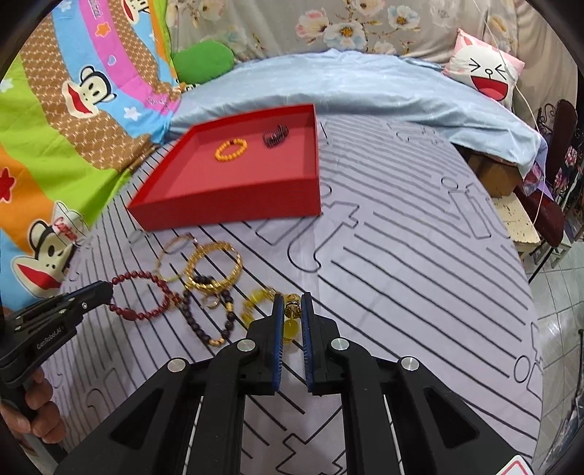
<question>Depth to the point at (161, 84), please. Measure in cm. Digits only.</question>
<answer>59.7</answer>
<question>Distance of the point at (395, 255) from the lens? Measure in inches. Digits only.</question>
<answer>7.6</answer>
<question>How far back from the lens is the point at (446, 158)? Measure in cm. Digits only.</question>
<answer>27.9</answer>
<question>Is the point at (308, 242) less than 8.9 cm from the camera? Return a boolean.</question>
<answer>false</answer>
